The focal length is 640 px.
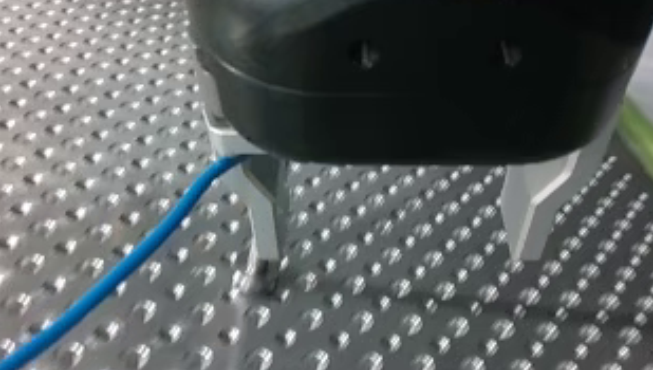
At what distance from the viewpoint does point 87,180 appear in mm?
279

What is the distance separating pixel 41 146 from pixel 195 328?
124 mm

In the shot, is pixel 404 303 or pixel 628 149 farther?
pixel 628 149

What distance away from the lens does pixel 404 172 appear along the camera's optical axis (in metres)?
0.34

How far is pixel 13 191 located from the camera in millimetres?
263

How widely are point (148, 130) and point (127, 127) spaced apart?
11 millimetres

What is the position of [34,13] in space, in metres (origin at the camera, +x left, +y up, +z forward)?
(0.175, 0.103, 0.400)

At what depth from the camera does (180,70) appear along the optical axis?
0.38 meters

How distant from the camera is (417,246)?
0.29 m

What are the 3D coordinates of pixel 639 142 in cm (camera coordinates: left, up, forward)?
(-21.5, 2.9, 43.7)

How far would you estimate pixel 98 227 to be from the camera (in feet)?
0.84

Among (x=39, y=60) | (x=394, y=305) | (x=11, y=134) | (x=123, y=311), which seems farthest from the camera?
(x=39, y=60)

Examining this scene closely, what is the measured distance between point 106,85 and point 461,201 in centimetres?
19.6

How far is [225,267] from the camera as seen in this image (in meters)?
0.25

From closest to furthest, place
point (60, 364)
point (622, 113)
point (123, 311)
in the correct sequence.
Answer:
point (60, 364) → point (123, 311) → point (622, 113)

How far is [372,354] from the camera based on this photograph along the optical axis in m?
0.23

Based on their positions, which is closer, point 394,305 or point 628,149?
point 394,305

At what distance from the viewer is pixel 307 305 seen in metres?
0.24

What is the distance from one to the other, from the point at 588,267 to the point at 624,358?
5.6cm

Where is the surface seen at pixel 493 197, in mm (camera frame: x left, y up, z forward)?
(-88, -7, 336)

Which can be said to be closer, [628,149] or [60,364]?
[60,364]

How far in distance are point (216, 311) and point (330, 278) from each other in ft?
0.17
